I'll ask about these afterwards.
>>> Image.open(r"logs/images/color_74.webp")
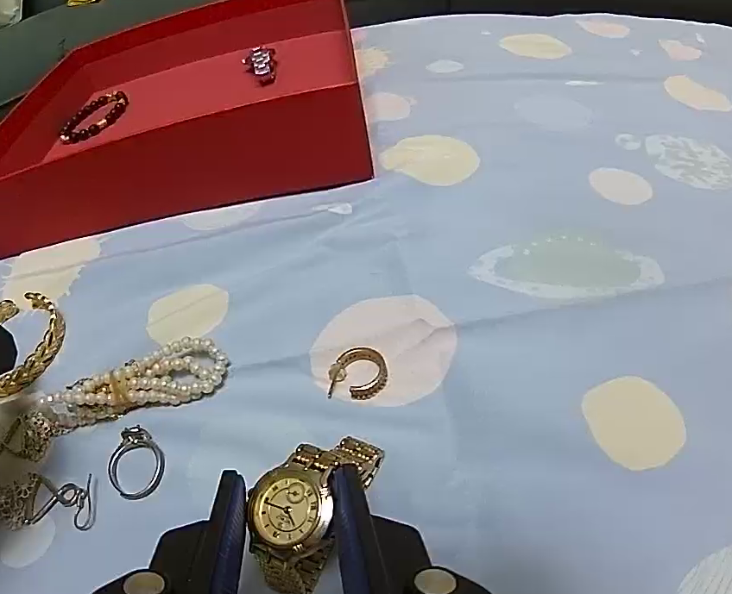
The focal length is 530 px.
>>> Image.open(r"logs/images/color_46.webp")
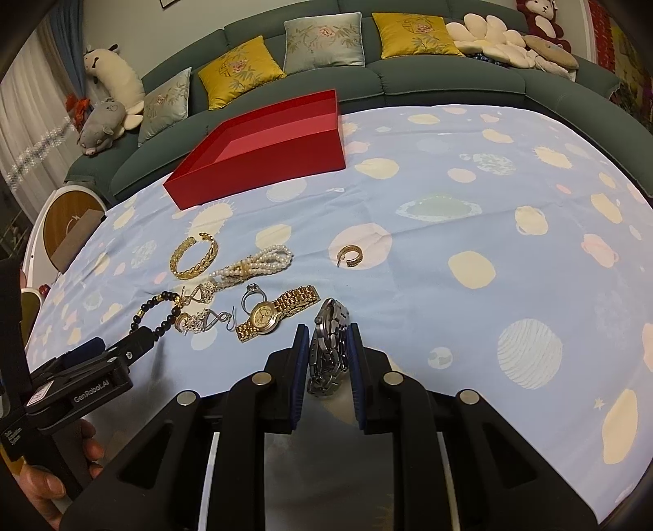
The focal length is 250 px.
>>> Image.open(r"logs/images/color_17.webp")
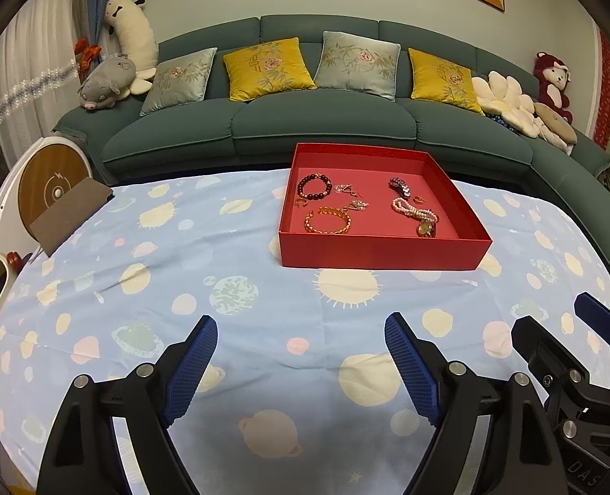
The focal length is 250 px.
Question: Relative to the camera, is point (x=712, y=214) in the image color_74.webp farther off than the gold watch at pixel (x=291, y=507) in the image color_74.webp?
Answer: yes

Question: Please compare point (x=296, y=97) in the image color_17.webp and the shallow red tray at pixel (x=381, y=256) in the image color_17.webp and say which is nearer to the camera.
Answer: the shallow red tray at pixel (x=381, y=256) in the image color_17.webp

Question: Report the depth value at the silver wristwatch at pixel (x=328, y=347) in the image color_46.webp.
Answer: 11.2 centimetres

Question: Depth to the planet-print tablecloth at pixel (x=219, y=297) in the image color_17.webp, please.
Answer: 24.3 centimetres

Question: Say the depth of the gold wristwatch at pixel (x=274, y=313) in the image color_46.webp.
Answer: 16.1 centimetres

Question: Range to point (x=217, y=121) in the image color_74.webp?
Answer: 21.1 centimetres

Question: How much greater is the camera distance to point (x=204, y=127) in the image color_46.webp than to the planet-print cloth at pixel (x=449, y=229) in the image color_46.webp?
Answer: 66.7 centimetres

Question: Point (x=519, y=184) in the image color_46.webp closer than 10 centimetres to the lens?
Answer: no

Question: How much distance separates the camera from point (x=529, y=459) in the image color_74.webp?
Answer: 14.0 centimetres

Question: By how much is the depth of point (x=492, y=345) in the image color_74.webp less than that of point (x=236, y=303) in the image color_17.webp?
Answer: 6.9 centimetres

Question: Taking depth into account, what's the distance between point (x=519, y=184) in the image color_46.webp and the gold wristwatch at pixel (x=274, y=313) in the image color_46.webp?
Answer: 25.9 centimetres

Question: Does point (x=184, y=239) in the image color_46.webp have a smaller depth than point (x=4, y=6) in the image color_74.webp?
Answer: yes

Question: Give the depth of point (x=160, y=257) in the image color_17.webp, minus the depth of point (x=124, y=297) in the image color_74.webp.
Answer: 7.1 centimetres

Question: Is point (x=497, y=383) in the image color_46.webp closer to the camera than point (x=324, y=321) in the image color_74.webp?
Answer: yes

